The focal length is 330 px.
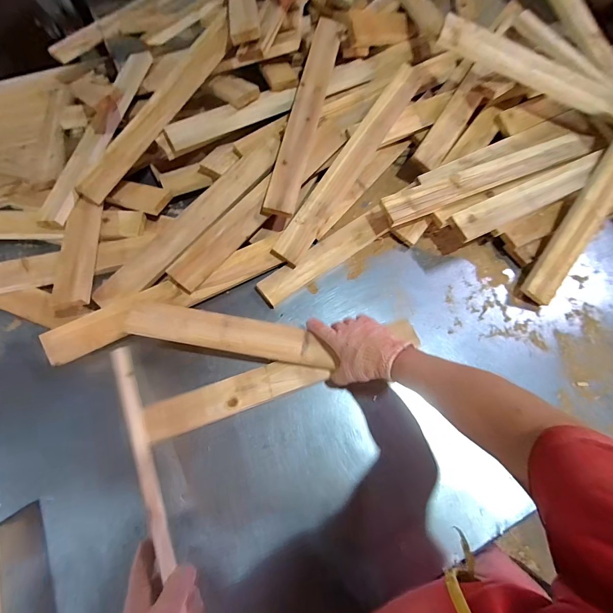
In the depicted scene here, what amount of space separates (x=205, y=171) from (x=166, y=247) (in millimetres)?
217

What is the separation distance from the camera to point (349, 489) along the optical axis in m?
0.533

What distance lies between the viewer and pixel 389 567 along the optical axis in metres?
0.497

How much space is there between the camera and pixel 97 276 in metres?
0.642

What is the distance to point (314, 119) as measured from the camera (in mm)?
696

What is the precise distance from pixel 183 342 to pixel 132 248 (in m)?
0.242

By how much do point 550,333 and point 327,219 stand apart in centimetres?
50.5

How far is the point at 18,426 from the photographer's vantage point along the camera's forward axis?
567 millimetres

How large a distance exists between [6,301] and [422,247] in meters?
0.848

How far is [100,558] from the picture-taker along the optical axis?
496 mm

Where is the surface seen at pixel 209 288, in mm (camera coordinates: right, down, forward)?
(-187, -34, 631)

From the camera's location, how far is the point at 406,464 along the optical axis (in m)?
0.554

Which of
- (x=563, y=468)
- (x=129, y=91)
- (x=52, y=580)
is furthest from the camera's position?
(x=129, y=91)

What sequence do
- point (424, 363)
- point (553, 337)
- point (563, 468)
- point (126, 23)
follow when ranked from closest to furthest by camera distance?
point (563, 468)
point (424, 363)
point (553, 337)
point (126, 23)

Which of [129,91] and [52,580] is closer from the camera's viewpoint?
[52,580]

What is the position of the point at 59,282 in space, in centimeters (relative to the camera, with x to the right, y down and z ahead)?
(-44.4, -4.3, 58.8)

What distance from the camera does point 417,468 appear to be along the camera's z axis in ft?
1.811

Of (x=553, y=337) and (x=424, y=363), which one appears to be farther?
(x=553, y=337)

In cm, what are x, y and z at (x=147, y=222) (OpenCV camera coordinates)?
(-34.1, -17.9, 70.0)

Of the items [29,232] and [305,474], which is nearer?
[305,474]

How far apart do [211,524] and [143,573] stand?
4.32 inches

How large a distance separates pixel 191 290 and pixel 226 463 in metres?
0.312

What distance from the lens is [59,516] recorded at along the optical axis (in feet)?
1.695
